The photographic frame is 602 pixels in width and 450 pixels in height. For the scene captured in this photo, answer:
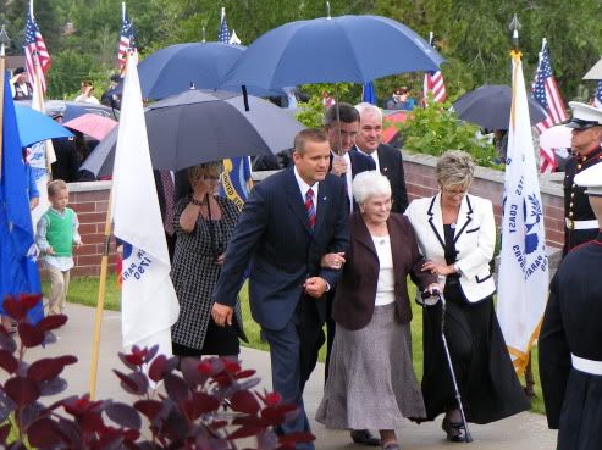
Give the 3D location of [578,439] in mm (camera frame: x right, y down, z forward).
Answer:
(1012, 784, 5889)

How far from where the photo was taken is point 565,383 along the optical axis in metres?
6.07

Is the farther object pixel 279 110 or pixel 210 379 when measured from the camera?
pixel 279 110

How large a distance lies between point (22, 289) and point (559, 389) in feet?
16.6

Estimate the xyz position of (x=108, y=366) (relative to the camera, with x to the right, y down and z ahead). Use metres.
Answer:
(-1.36, 1.00, 11.34)

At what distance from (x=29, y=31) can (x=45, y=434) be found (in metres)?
15.8

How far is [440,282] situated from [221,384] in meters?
4.98

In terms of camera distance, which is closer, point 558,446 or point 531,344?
point 558,446

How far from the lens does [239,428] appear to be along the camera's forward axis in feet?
12.9

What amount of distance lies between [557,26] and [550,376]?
107 ft

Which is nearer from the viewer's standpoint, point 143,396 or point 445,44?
point 143,396

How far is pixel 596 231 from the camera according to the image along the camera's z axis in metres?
10.2

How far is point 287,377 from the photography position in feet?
28.0

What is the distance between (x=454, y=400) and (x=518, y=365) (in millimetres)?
1178

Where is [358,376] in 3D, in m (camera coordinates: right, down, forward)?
(0.31, 0.81, 8.60)

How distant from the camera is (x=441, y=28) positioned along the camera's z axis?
35210mm

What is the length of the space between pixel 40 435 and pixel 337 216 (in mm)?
4819

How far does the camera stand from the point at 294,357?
8.57 metres

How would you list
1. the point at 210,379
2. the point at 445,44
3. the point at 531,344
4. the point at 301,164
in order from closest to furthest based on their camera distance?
the point at 210,379, the point at 301,164, the point at 531,344, the point at 445,44

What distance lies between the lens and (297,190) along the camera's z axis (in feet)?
28.2

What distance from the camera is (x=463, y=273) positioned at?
29.3ft

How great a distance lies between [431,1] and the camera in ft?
115

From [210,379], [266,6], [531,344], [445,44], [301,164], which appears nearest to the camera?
[210,379]
